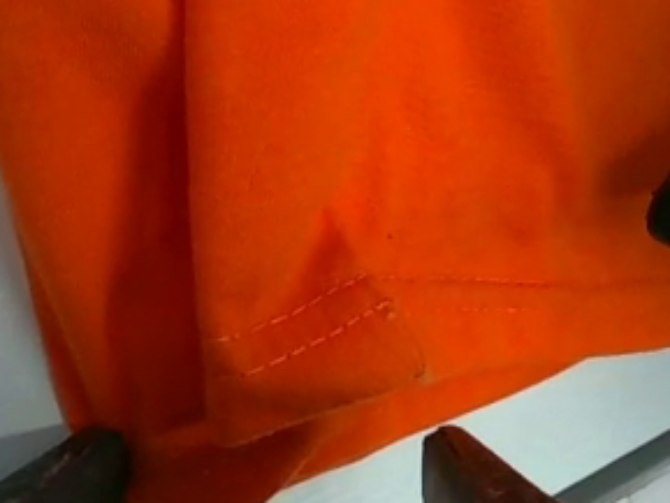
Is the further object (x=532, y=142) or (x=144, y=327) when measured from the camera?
(x=532, y=142)

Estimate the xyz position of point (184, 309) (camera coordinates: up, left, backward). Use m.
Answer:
(-0.009, 0.024, -0.142)

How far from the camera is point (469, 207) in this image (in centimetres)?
17.3

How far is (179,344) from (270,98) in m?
0.04

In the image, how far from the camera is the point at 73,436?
0.14 meters

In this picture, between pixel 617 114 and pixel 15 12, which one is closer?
pixel 15 12

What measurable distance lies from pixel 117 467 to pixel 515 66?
100 mm

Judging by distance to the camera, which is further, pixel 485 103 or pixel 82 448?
pixel 485 103

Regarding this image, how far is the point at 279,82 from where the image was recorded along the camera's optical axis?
13.5cm

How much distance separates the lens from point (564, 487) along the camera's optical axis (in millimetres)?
242

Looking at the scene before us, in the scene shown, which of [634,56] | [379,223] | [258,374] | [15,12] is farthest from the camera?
[634,56]

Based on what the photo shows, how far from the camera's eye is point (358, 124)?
0.15 meters

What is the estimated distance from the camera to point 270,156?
0.444ft

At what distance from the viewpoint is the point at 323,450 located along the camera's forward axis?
0.561 ft

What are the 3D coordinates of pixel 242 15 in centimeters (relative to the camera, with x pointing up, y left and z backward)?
(3.3, 1.3, -13.0)

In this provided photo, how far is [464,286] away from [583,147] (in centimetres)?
3.8

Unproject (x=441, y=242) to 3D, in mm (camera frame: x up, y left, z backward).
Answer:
(1, -20, -170)

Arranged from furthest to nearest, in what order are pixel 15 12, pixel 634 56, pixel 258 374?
pixel 634 56 → pixel 258 374 → pixel 15 12

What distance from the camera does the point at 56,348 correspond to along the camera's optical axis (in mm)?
138

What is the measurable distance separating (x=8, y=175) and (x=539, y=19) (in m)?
0.10

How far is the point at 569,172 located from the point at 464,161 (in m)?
0.03

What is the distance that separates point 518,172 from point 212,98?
71 millimetres

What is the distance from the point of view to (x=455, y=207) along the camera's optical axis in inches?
6.72
